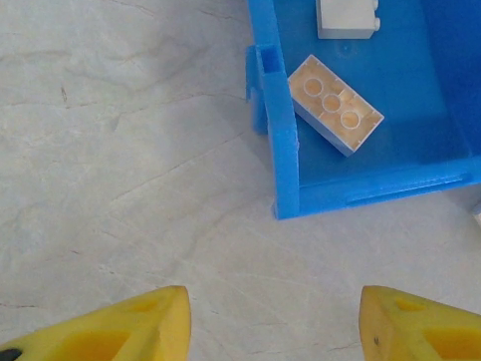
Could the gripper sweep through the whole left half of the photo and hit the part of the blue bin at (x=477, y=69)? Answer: no
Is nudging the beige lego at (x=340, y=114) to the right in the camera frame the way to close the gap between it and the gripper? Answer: no
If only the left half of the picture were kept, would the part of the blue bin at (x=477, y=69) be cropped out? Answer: yes
